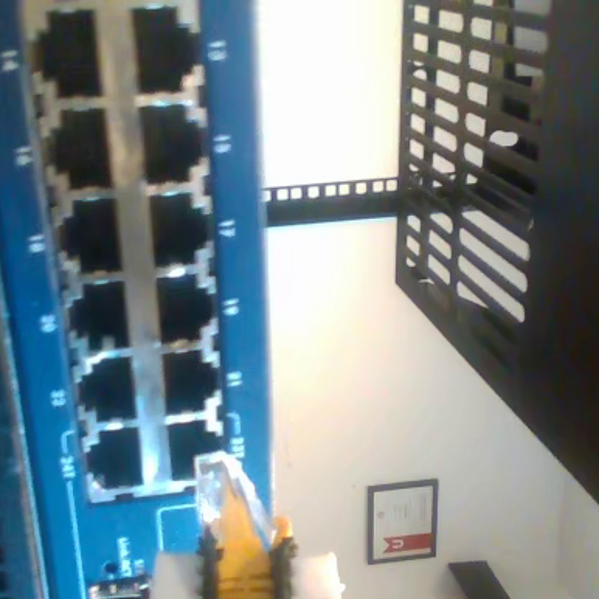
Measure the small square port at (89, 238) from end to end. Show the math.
Real span ~ 1.2 cm
Opposite edges: (87, 201), (92, 272)
Span in pixels = sqrt((92 - 87)**2 + (272 - 201)**2) = 71 px
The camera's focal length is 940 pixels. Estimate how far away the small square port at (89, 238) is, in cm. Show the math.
Distance = focal length * real span / span in pixels = 940 * 1.2 / 71 = 15.9 cm
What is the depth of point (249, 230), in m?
0.161
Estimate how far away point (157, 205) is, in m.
0.156
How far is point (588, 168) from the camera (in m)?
0.350
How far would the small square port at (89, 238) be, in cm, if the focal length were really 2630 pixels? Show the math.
Distance = focal length * real span / span in pixels = 2630 * 1.2 / 71 = 44.5 cm
